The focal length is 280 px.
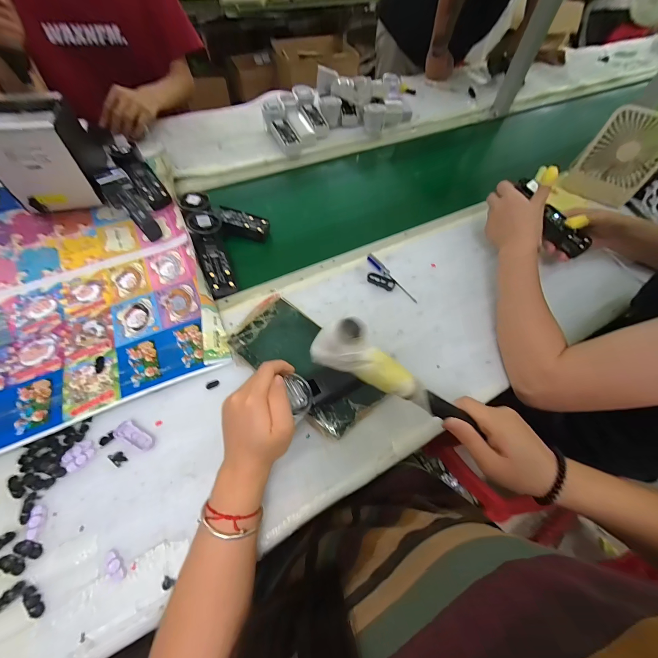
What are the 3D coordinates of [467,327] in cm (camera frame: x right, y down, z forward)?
(22.0, -0.2, 44.8)

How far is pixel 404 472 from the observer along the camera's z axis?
20.72 inches

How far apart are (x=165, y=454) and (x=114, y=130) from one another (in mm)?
766

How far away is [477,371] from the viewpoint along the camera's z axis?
1.383ft

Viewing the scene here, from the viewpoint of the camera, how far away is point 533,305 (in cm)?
42.6

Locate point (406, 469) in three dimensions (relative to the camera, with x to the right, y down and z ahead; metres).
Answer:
(0.145, 0.262, 0.531)

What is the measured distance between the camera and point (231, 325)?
439mm

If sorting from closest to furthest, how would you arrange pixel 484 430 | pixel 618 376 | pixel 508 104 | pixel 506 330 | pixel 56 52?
pixel 484 430, pixel 618 376, pixel 506 330, pixel 56 52, pixel 508 104

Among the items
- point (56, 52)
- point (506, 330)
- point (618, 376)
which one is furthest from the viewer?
point (56, 52)

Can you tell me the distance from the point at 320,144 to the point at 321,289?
471mm

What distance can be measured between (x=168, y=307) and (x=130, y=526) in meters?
0.29

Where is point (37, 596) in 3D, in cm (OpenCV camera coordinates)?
(-27.9, 25.6, 27.1)

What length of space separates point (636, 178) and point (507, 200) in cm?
41.5

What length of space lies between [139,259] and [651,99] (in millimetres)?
1166

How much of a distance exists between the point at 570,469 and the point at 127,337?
56.7cm

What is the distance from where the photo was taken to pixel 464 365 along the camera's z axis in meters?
0.43

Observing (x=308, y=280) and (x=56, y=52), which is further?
(x=56, y=52)

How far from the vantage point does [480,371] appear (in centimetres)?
42.1

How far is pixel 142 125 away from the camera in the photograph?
2.247ft

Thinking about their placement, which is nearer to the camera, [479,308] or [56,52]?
[479,308]

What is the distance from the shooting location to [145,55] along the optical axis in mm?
818

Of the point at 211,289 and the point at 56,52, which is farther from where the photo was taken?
the point at 56,52

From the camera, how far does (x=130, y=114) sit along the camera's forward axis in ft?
2.15
